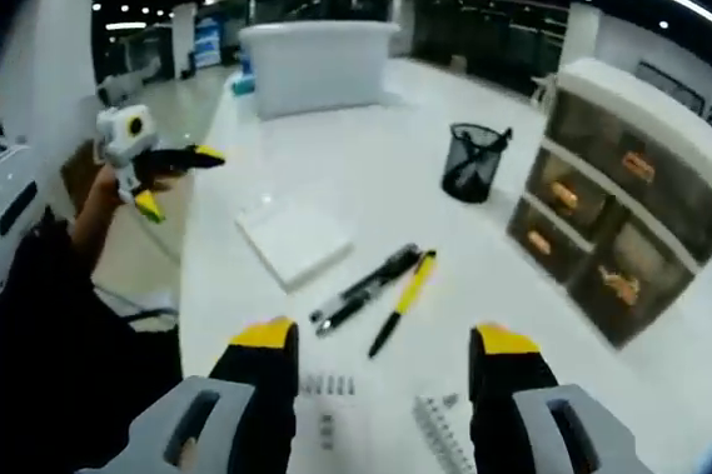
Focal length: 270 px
camera depth of the yellow pen (inches): 10
estimated width of the cup (inches): 3
the large white box camera distance (inches): 22
